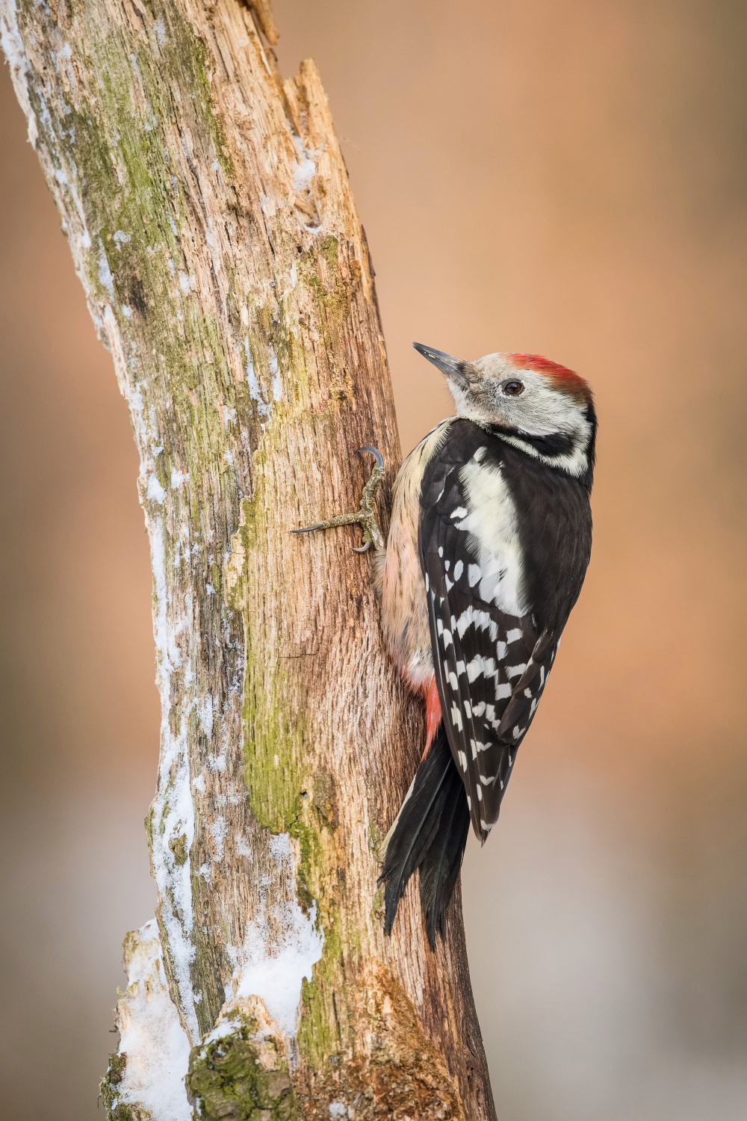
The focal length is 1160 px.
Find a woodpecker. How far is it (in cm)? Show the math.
Location: (477, 594)
Endpoints: (432, 948), (518, 356)
Size in the image = √((518 - 432)² + (948 - 356)²) = 598 px
Actual size ≈ 18.2 cm
Distance = focal length × actual size / size in the image = 1160 × 18.2 / 598 = 35.3 cm
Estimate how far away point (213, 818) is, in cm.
31.0
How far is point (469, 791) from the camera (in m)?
0.326
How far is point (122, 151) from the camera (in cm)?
33.3
